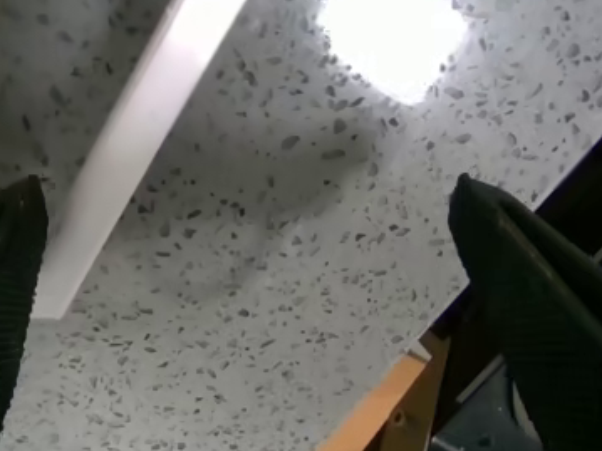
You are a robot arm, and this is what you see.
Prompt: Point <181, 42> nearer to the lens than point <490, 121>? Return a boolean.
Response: true

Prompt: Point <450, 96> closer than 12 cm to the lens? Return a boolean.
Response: false

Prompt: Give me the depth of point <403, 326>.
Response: 18.9 cm

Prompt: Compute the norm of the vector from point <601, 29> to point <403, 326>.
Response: 10.1 cm

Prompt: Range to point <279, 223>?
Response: 16.2 cm

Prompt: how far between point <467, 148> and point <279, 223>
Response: 5.8 cm

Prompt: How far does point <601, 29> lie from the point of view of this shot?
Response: 15.8 cm

